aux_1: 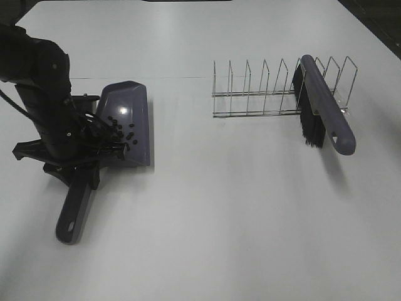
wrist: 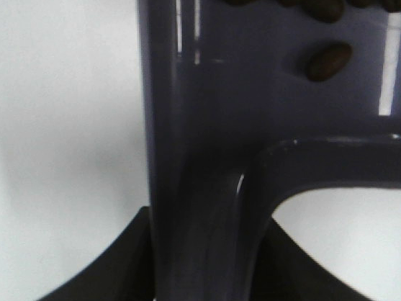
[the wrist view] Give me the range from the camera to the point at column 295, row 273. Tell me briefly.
Around 80 mm.
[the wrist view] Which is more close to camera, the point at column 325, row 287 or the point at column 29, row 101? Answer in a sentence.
That's the point at column 325, row 287.
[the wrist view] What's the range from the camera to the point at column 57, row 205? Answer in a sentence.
I'd say 139 mm.
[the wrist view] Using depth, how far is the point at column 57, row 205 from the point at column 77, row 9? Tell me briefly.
~73 mm
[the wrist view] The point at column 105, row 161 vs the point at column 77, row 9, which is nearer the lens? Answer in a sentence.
The point at column 77, row 9 sits closer.
